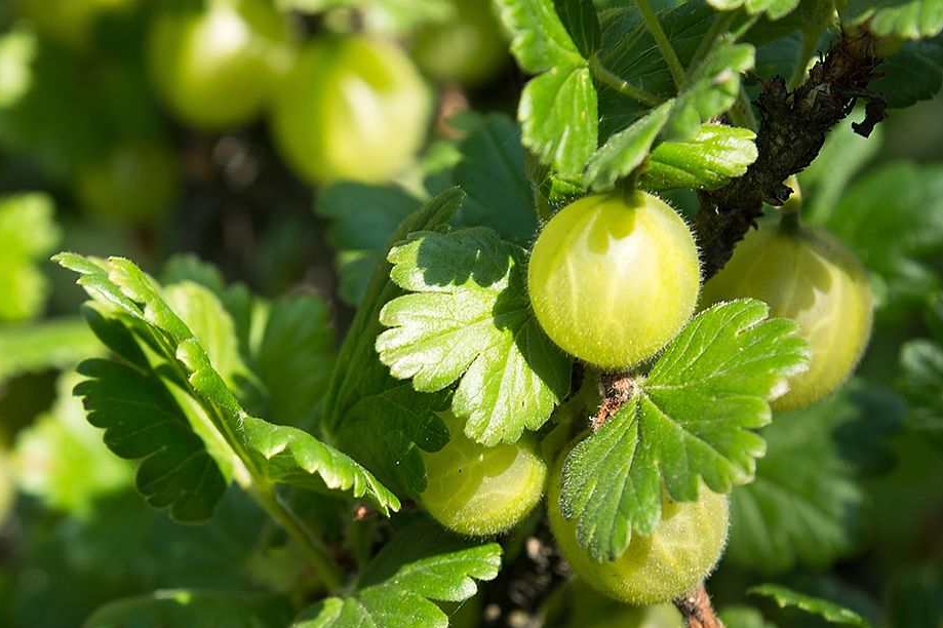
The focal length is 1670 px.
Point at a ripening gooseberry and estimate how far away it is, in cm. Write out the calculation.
Pixel: (806, 300)
Endpoints: (763, 231), (847, 379)
Apparent size = √((847 − 763)² + (379 − 231)²) = 170 px
Actual size ≈ 1.8 cm
Distance = focal length × actual size / apparent size = 1670 × 1.8 / 170 = 17.7 cm
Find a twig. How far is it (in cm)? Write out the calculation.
Pixel: (787, 143)
Endpoints: (699, 263), (874, 38)
Apparent size = √((874 − 699)² + (263 − 38)²) = 285 px
Actual size ≈ 2.8 cm
Distance = focal length × actual size / apparent size = 1670 × 2.8 / 285 = 16.4 cm
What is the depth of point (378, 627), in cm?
17.1
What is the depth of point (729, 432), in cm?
15.8
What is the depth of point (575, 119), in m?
0.159
